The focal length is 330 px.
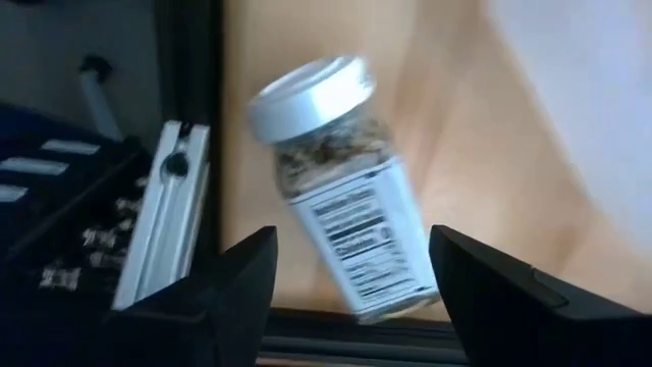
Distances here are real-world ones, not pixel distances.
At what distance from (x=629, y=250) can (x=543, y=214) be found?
0.057m

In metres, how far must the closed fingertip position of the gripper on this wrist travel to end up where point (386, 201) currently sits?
0.016

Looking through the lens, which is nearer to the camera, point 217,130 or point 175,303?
point 175,303

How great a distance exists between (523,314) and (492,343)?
1.5cm

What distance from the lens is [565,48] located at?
131mm

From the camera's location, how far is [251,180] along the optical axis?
6.25 inches

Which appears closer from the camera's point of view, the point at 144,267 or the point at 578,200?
the point at 144,267

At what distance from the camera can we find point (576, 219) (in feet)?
0.546

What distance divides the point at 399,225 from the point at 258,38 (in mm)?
92

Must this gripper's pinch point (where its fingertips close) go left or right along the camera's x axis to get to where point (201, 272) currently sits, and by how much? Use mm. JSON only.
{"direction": "left", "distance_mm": 37}

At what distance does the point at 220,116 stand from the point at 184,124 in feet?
0.051

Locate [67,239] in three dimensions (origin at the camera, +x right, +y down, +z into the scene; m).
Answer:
(-0.166, 0.037, 0.210)

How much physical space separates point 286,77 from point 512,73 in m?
0.095

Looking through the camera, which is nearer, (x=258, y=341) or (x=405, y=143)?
(x=258, y=341)

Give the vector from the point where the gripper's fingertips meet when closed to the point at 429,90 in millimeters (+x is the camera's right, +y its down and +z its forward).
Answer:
(34, -57, 29)

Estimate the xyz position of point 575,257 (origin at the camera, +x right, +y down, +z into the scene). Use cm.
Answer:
(13.6, 4.1, 17.7)

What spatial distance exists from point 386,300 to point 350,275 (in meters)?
0.020

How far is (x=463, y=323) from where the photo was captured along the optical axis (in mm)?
87

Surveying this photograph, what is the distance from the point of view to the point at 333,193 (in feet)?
0.360

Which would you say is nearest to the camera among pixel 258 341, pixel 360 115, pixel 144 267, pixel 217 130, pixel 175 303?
pixel 175 303

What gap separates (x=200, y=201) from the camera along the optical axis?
0.146 metres

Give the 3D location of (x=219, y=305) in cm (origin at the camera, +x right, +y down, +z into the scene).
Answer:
(-1.9, 2.3, 6.0)

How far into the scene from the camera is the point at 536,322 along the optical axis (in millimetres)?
60

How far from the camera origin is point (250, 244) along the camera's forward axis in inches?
3.49

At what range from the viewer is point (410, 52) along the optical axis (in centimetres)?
13.2

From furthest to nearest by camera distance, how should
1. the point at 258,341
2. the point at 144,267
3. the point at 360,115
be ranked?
the point at 144,267, the point at 360,115, the point at 258,341

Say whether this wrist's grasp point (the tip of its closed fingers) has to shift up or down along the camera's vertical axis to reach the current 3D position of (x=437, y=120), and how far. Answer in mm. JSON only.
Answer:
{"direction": "up", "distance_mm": 45}
